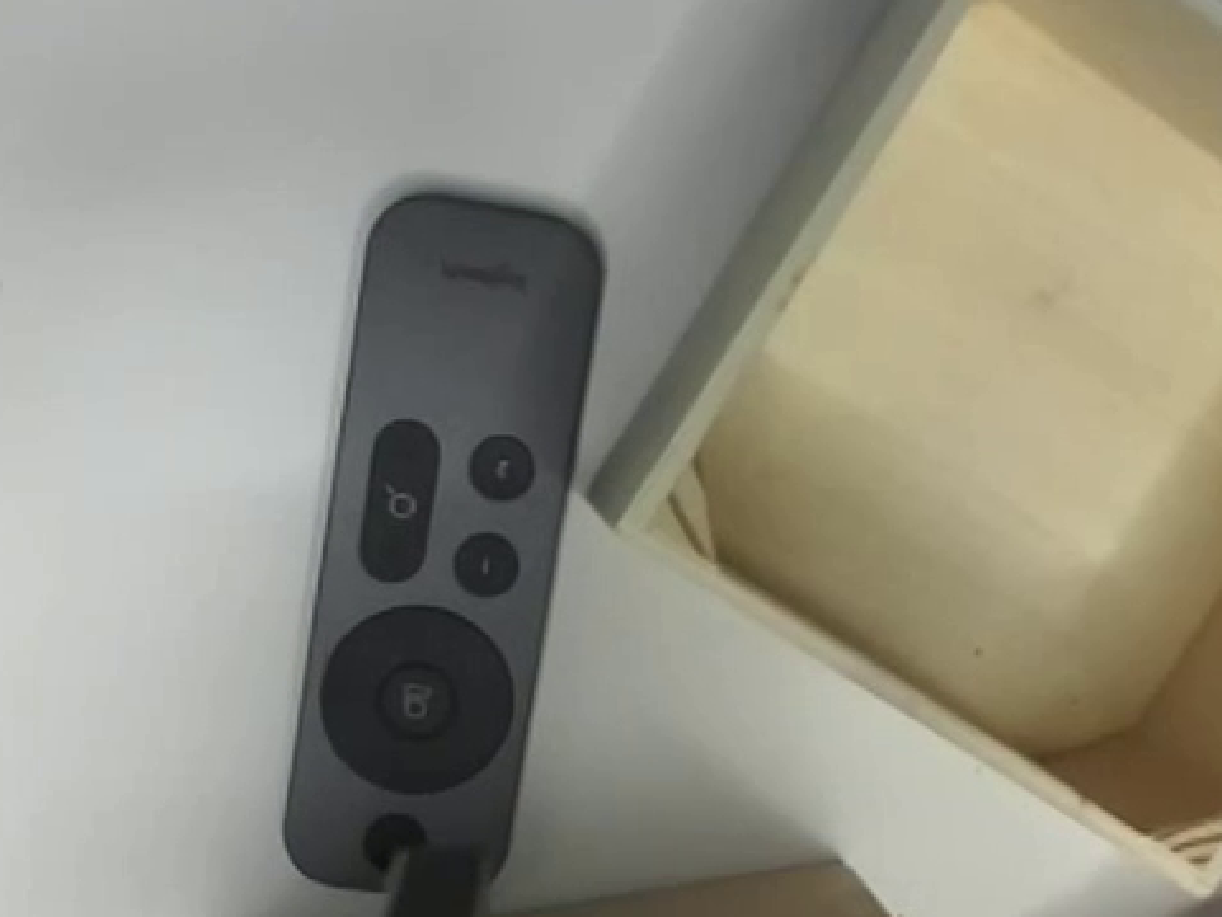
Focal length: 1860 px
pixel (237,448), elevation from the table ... 0.0 cm
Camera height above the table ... 37.8 cm
